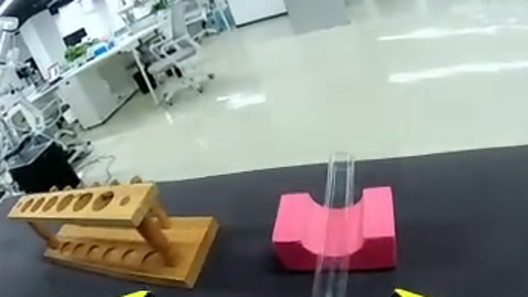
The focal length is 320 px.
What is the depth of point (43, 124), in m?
2.973
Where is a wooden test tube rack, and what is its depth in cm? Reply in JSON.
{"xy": [153, 245], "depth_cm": 23.2}
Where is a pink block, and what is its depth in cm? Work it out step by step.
Position in the image: (365, 230)
Endpoints: (272, 234), (394, 227)
Apparent span = √((394 - 272)² + (234 - 227)²) = 122 px
Physical span ≈ 7.8 cm
Depth = focal length · physical span / apparent span = 320 · 7.8 / 122 = 20.5 cm
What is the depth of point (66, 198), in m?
0.249
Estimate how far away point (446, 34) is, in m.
2.560
